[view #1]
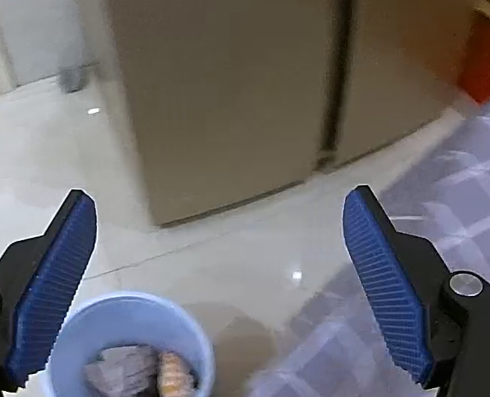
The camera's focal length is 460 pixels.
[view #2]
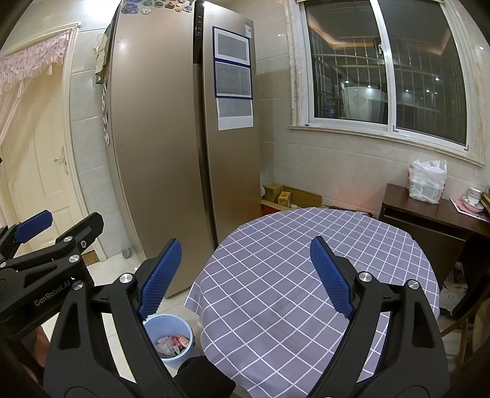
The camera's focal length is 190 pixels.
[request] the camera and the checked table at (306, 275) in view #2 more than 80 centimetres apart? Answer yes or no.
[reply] no
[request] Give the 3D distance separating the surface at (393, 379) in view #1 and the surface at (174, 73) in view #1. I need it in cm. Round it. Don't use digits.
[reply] sixty-six centimetres
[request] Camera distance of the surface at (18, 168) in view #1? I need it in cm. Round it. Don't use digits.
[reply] one hundred eighteen centimetres
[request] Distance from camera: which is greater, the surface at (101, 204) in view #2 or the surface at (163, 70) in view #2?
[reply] the surface at (101, 204) in view #2
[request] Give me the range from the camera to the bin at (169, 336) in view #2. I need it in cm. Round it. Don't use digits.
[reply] sixty-five centimetres
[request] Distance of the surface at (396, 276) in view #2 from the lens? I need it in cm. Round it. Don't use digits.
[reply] twenty-eight centimetres
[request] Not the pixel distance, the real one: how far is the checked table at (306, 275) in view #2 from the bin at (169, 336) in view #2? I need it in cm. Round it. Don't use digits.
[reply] eighty-one centimetres
